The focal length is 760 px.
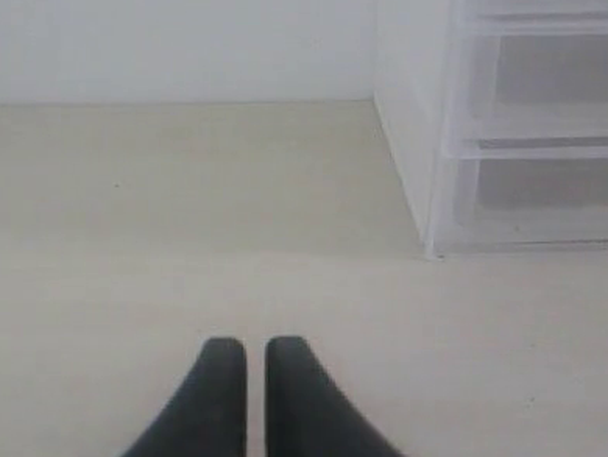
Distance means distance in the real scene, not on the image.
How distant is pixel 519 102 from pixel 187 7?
31.3 centimetres

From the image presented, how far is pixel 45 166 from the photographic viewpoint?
1.904 feet

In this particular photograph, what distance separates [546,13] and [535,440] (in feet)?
0.720

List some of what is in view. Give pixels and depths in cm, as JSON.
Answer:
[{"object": "cabinet", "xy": [432, 78], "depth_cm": 45.8}]

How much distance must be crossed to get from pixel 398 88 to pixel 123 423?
0.319 meters

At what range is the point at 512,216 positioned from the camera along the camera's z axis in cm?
47.9

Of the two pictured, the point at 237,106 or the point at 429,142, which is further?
the point at 237,106

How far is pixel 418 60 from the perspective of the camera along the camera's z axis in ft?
1.624

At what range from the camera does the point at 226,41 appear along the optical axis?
2.154ft

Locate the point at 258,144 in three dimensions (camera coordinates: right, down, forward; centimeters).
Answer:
(-3.7, -6.8, 61.7)

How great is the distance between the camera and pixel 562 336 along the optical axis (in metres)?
0.423

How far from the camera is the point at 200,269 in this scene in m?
0.469

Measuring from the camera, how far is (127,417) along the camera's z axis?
1.199ft

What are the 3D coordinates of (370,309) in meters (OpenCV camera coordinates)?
(0.037, 0.046, 0.438)

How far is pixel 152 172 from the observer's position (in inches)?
22.63

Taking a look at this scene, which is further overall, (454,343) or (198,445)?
(454,343)

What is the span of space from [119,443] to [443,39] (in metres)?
0.272

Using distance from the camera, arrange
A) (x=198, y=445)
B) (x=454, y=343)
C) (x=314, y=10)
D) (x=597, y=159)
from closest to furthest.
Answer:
(x=198, y=445)
(x=454, y=343)
(x=597, y=159)
(x=314, y=10)
